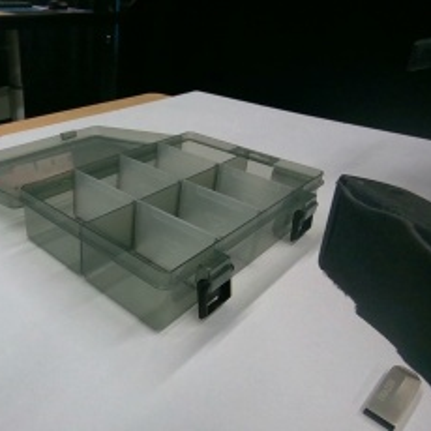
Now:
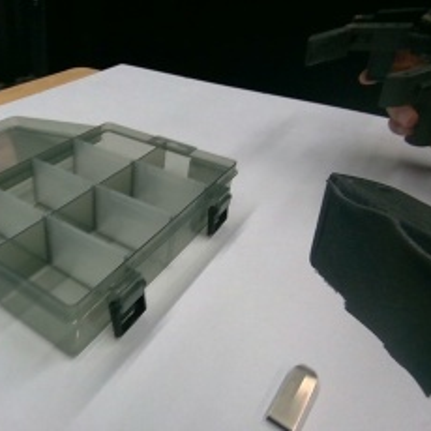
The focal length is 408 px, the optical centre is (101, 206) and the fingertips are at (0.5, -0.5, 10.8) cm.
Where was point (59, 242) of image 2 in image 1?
[146, 224]
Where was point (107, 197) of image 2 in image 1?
[193, 191]
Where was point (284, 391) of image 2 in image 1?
[382, 387]
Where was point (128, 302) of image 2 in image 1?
[217, 282]
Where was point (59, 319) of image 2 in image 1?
[153, 287]
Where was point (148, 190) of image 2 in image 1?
[232, 191]
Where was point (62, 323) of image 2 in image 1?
[156, 290]
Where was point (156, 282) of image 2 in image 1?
[240, 275]
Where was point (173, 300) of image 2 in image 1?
[257, 293]
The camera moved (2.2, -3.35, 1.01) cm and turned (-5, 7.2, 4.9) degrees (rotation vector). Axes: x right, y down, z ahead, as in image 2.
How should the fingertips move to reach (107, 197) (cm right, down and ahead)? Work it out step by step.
Match in image 1: (193, 191)
Lens distortion: small
Corrected for the turn = (193, 191) rotated by (5, -7.2, -4.9) degrees = (138, 150)
Disparity in y = 150 − 197 = -47 px
Pixels from centre = 150 − 206 = -56 px
Depth = (focal length × move down − pixels from centre × move ahead) ÷ disparity = (408 × (-3.35) − (-56) × 1.01) ÷ (-47) = (-1366.8 − (-56.56)) ÷ (-47) = -1310.24 ÷ (-47) = 27.9 cm
Right of the camera = (x − centre x) × depth ÷ focal length = (107 − 101) × 27.9 ÷ 408 = 0.4 cm
Down from the camera = (y − centre y) × depth ÷ focal length = (197 − 206) × 27.9 ÷ 408 = -0.6 cm
From the fingertips = (right, down, depth) − fingertips = (0.4, -0.6, 27.9) − (0.5, -0.5, 10.8) = (-0.1, -0.1, 17.1) cm
Between the fingers? no
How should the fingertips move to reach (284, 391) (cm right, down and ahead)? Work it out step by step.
Match in image 1: (382, 387)
Lens distortion: small
Corrected for the turn = (382, 387) rotated by (5, -7.2, -4.9) degrees = (316, 315)
Disparity in y = 315 − 391 = -76 px
Pixels from centre = 315 − 206 = 109 px
Depth = (focal length × move down − pixels from centre × move ahead) ÷ disparity = (408 × (-3.35) − 109 × 1.01) ÷ (-76) = (-1366.8 − 110.09) ÷ (-76) = -1476.89 ÷ (-76) = 19.4 cm
Right of the camera = (x − centre x) × depth ÷ focal length = (284 − 101) × 19.4 ÷ 408 = 8.7 cm
Down from the camera = (y − centre y) × depth ÷ focal length = (391 − 206) × 19.4 ÷ 408 = 8.8 cm
From the fingertips = (right, down, depth) − fingertips = (8.7, 8.8, 19.4) − (0.5, -0.5, 10.8) = (8.2, 9.3, 8.6) cm
Between the fingers? no
